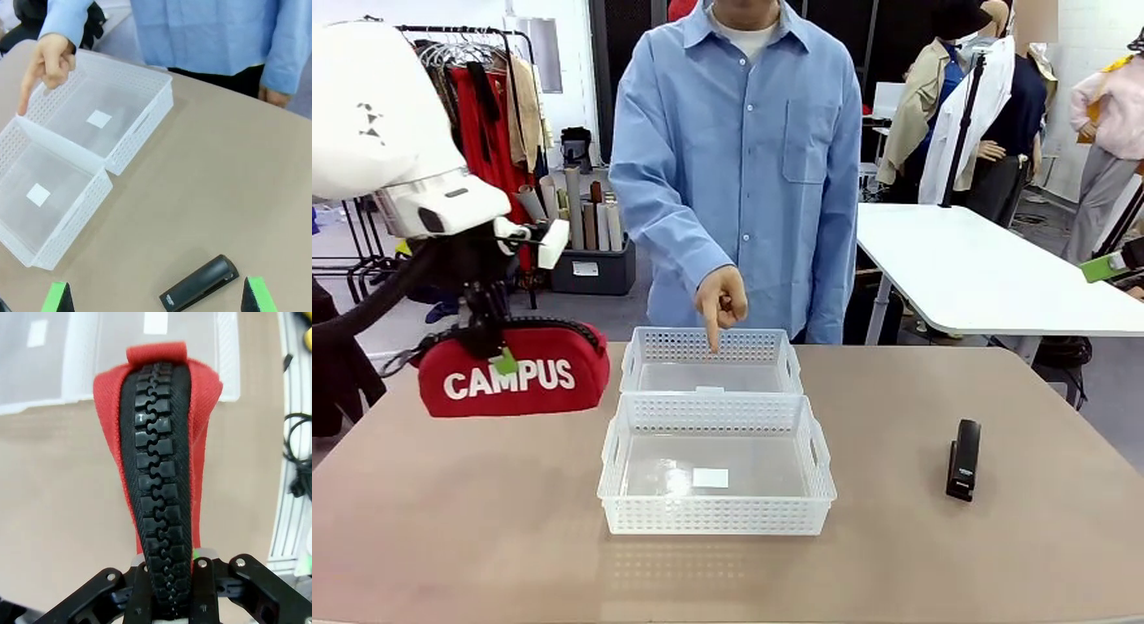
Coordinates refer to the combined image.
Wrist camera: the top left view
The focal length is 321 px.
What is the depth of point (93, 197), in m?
0.545
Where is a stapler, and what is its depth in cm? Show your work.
Pixel: (197, 285)
Opposite edges: (164, 306), (232, 263)
Size in pixels = sqrt((232 - 164)^2 + (306 - 263)^2) = 80 px
True size: about 11.4 cm
Depth = focal length * true size / size in pixels = 321 * 11.4 / 80 = 45.7 cm
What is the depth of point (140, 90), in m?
0.662
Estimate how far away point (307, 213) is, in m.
0.476
